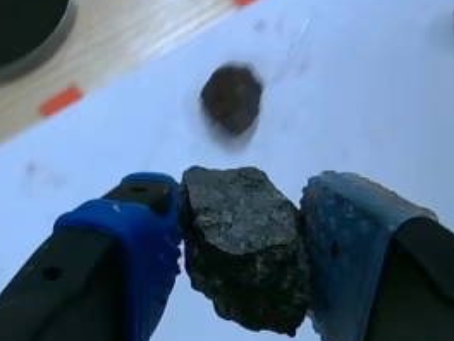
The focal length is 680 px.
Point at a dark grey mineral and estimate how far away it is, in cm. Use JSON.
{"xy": [239, 224], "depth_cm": 12.6}
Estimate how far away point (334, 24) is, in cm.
30.2
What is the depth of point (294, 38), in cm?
30.0
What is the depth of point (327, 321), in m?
0.128
